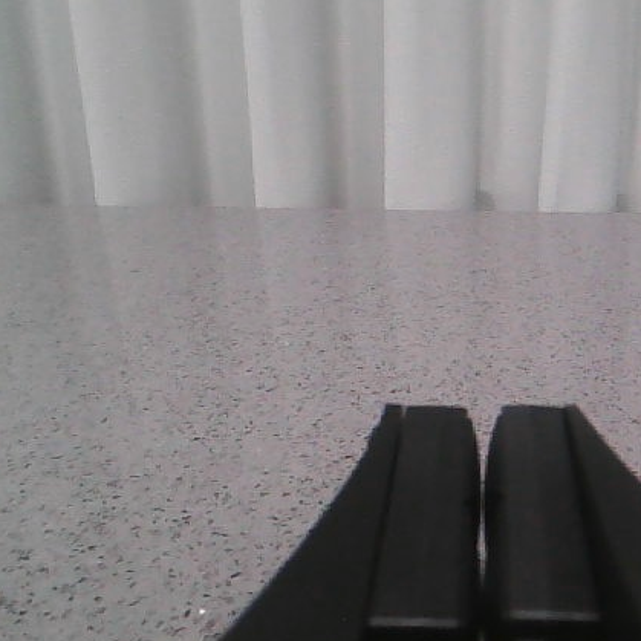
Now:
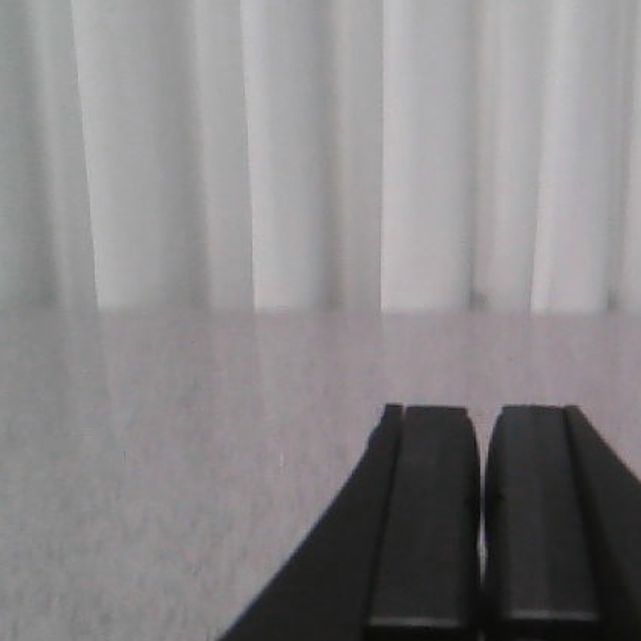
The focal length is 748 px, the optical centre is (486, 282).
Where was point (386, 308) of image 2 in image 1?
[389, 209]
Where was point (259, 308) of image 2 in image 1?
[260, 207]
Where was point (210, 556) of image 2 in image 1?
[217, 430]
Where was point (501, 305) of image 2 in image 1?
[507, 204]
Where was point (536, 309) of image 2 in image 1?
[543, 210]
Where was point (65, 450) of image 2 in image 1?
[67, 335]
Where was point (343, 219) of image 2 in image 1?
[344, 113]
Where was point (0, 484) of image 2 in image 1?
[3, 365]
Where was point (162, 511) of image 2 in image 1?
[168, 390]
